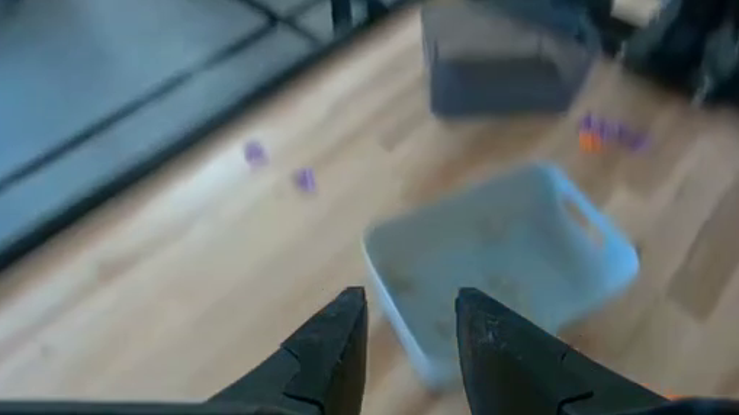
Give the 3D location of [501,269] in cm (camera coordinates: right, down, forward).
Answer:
(12.9, 6.0, 45.5)

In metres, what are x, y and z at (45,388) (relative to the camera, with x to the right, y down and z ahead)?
(-0.286, 0.160, 0.406)

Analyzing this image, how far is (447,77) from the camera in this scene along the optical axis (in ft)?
1.926

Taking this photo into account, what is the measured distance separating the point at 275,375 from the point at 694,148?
2.053ft

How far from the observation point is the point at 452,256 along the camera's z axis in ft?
1.532

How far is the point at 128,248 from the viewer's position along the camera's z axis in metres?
0.492

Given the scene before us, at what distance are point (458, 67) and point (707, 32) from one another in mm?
297

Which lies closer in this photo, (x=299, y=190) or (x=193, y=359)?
(x=193, y=359)

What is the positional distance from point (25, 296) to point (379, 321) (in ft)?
1.161

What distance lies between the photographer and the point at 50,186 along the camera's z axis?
67.67 inches

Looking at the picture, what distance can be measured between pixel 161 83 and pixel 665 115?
78.46 inches

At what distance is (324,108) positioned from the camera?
61.4 cm

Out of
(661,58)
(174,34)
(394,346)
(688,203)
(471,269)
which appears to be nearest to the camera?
(394,346)

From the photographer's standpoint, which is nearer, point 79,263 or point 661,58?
point 79,263

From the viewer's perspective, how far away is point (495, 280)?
1.469 ft

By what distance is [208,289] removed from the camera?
45.9 centimetres

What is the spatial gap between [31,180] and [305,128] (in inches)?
64.44

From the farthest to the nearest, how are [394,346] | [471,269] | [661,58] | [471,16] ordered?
[471,16] > [661,58] > [471,269] > [394,346]

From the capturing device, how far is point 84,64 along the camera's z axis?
216.7cm

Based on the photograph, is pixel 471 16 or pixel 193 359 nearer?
pixel 193 359

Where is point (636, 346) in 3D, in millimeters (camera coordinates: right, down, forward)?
(236, 123, 405)

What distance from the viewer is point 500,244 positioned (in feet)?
1.550

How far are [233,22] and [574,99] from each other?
2.099 meters
